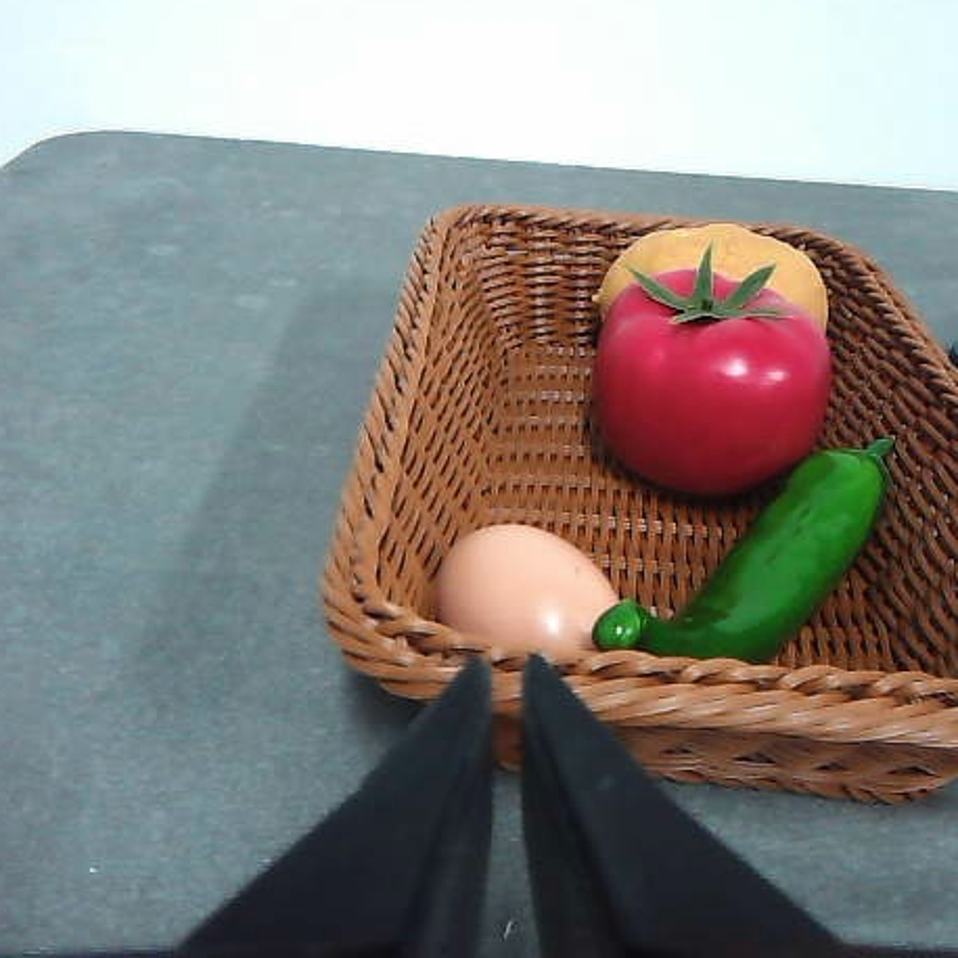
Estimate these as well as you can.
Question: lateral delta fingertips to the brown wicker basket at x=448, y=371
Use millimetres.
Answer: left by 22

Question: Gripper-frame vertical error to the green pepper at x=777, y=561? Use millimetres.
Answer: down by 54

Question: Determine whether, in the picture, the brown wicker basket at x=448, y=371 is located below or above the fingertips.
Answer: above

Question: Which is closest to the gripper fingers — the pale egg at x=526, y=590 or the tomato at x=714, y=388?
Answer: pale egg

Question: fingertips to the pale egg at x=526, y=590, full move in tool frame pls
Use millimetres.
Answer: right by 4, down by 45 and forward by 109

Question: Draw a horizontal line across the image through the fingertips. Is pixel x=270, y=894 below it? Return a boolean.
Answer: true

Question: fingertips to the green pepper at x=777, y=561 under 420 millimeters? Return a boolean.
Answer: true

